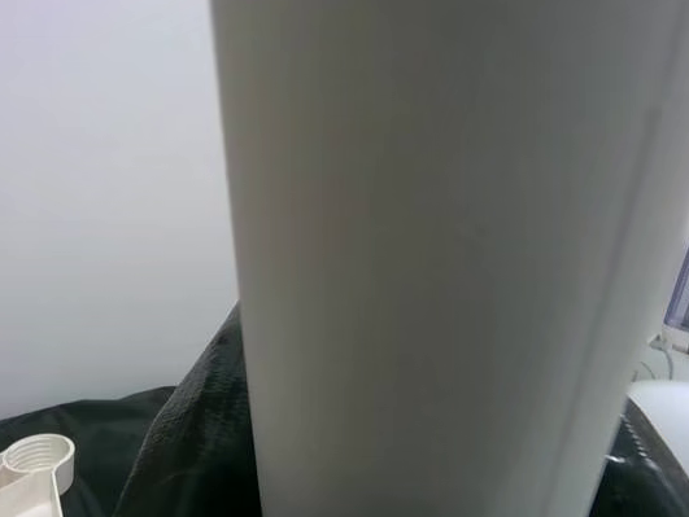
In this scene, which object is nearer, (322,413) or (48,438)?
(322,413)

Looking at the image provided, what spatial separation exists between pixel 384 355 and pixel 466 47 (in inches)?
1.21

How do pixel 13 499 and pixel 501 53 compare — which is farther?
pixel 13 499

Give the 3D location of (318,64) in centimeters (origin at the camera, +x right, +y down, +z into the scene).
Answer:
(-0.2, -1.8, 4.9)

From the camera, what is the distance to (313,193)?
0.052 metres

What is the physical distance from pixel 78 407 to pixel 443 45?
0.699 m

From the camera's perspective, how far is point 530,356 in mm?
56

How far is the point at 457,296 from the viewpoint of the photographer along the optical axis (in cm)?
5.3

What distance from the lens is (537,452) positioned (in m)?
0.062

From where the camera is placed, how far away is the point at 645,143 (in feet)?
0.163

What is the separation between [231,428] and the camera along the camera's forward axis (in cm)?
6.2

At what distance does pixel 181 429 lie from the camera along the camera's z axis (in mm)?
61

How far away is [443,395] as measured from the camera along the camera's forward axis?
57mm

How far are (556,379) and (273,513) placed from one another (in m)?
0.036

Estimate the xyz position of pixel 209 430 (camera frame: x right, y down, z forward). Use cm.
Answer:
(-1.6, 2.0, 6.1)

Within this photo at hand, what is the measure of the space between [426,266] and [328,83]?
0.019m

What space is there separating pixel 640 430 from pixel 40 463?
0.571 m

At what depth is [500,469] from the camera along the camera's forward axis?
0.061 meters

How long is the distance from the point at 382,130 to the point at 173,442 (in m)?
0.042

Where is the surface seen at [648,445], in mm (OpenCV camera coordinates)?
(40, 24, 68)

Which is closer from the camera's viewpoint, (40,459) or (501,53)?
(501,53)
